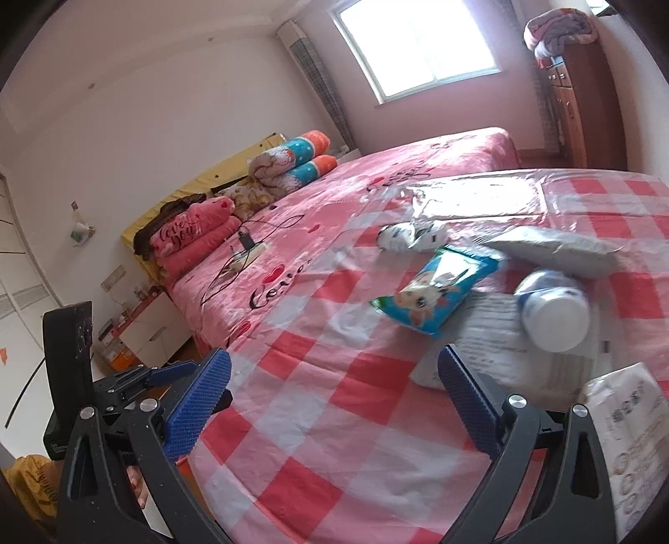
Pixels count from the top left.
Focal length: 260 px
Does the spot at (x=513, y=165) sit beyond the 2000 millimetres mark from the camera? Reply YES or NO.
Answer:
NO
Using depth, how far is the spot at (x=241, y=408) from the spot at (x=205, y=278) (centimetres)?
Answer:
roughly 106.1 centimetres
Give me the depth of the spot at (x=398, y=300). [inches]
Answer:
8.2 inches or so.
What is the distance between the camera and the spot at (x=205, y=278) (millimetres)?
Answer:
Close to 1134 millimetres.
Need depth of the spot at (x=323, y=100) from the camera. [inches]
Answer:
It's 101.8 inches away.
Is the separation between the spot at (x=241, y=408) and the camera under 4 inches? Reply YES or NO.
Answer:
NO
